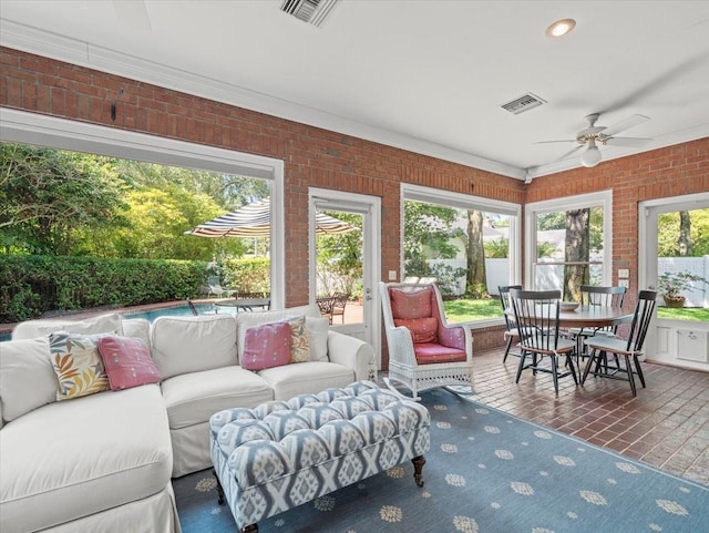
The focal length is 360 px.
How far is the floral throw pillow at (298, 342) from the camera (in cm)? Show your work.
Edge pixels: (298, 316), (301, 362)
Real span ≈ 38.1 cm
Span in pixels = sqrt((301 - 298)^2 + (362 - 316)^2) = 46 px
Distance = focal length * real span / span in pixels = 360 * 38.1 / 46 = 298.2 cm
